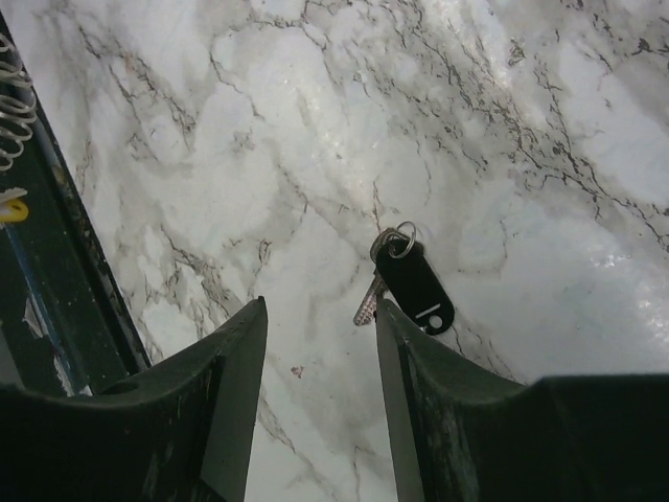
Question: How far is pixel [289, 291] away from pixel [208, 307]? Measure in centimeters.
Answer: Close to 6.0 centimetres.

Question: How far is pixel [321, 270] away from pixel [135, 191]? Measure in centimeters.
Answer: Close to 14.4 centimetres.

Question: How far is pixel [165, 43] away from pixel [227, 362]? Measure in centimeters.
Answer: Close to 22.9 centimetres.

